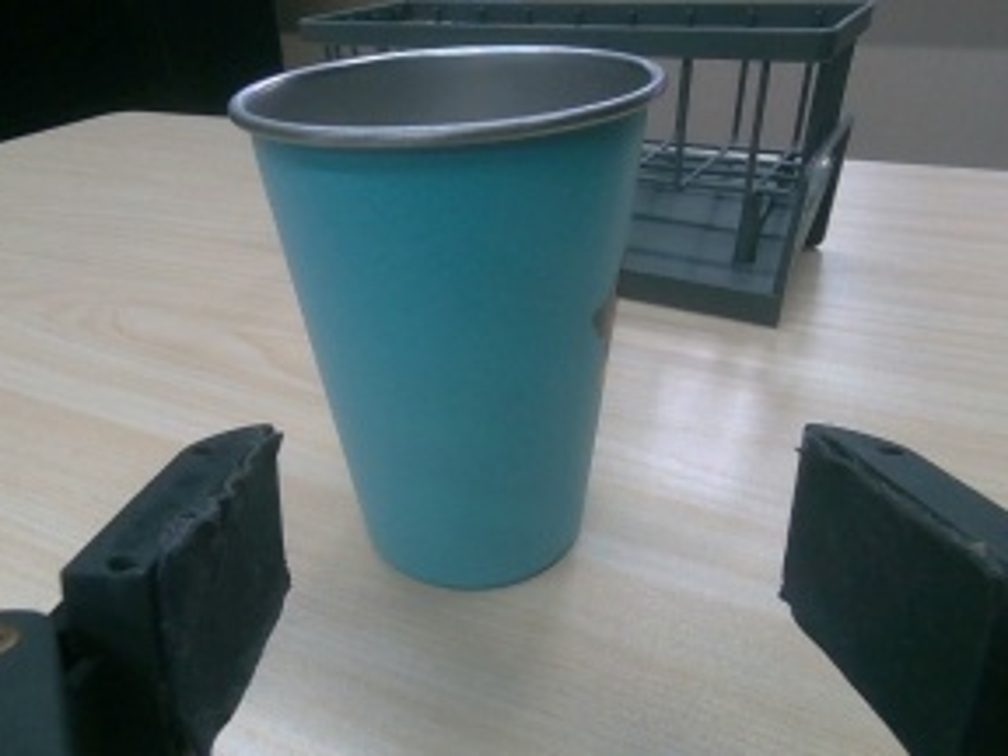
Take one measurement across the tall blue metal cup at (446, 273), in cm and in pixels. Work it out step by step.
True span ≈ 13.0 cm
Edges: (446, 50), (446, 586)
Span in the image = 586 - 50 = 536 px
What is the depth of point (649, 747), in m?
0.151
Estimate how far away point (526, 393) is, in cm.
15.4
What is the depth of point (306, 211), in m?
0.134
